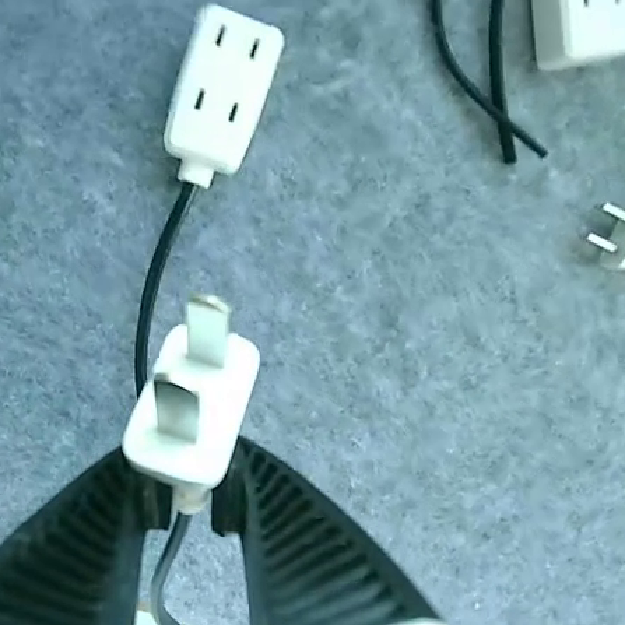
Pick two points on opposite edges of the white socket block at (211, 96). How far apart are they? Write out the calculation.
Actual size ≈ 2.9 cm
Endpoints: (175, 84), (260, 113)
Apparent size = √((260 - 175)² + (113 - 84)²) = 90 px
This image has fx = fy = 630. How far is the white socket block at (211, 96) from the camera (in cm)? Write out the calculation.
Distance = focal length · actual size / apparent size = 630 · 2.9 / 90 = 20.3 cm
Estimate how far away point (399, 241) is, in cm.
23.9
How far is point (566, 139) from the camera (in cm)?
23.8
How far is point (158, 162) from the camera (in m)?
0.23
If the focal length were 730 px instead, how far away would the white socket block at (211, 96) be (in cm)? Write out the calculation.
Distance = focal length · actual size / apparent size = 730 · 2.9 / 90 = 23.5 cm
